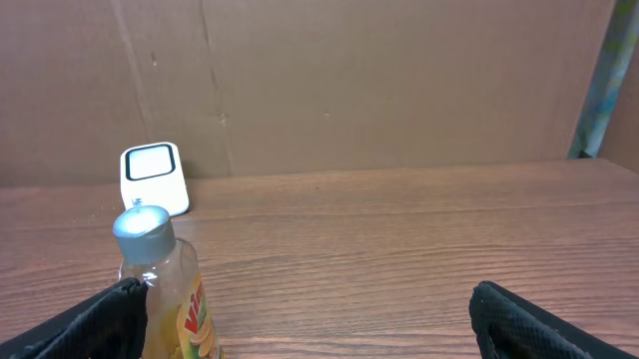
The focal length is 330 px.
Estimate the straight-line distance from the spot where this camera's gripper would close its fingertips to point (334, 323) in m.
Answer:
0.241

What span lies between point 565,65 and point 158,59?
70.8 cm

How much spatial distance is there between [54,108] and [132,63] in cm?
18.4

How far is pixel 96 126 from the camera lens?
60.9cm

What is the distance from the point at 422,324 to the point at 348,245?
14.0 cm

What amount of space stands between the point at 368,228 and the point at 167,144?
0.369 meters

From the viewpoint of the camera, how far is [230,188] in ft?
1.945

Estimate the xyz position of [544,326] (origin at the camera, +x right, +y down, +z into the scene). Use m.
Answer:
(0.047, 0.031, 0.066)

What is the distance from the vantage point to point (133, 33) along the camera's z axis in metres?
0.537

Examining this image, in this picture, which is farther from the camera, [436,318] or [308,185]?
[308,185]

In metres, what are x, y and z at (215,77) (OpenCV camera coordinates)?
(-0.179, -0.178, 0.569)

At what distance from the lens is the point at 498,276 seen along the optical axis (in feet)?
1.164

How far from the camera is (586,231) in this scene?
16.52 inches

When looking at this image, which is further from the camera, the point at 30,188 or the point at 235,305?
the point at 30,188

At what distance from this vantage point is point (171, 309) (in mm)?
190

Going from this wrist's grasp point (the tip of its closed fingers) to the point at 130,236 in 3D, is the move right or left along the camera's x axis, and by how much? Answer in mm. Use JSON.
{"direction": "left", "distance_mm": 103}

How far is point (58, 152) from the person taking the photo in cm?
63.3

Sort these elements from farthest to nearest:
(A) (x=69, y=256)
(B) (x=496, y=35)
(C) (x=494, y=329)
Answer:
(B) (x=496, y=35) > (A) (x=69, y=256) > (C) (x=494, y=329)

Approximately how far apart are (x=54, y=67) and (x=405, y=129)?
0.638m

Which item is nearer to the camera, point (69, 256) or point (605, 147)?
point (69, 256)

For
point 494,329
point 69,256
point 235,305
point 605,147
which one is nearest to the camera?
point 494,329

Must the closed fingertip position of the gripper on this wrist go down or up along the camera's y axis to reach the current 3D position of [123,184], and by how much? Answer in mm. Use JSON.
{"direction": "up", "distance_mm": 25}

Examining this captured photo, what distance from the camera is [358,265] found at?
384 millimetres

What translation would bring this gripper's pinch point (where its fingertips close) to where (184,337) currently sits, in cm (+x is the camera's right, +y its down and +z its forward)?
(-8.2, 6.4, 10.5)

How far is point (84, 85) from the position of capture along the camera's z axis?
0.575m

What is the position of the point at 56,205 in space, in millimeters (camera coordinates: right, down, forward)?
(-460, 49, 567)

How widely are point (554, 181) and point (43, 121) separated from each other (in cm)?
93.3
